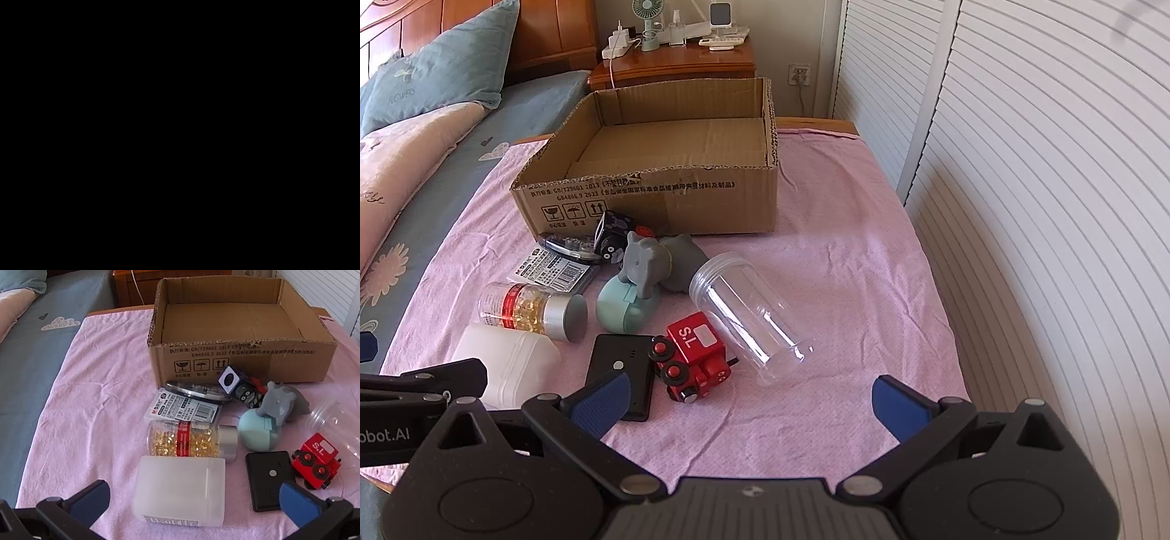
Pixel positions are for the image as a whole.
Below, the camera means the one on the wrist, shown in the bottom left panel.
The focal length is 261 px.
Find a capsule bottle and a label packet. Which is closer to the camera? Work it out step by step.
Capsule bottle: pixel (187, 438), depth ~ 25.7 cm
Label packet: pixel (183, 409), depth ~ 32.3 cm
Comparison: 25.7 < 32.3
Answer: capsule bottle
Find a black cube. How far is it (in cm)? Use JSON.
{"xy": [231, 380], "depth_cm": 32.4}
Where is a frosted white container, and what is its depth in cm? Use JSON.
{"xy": [181, 489], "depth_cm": 22.5}
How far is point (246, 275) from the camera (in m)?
1.31
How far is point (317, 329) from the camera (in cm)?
35.4
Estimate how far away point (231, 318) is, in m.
0.45
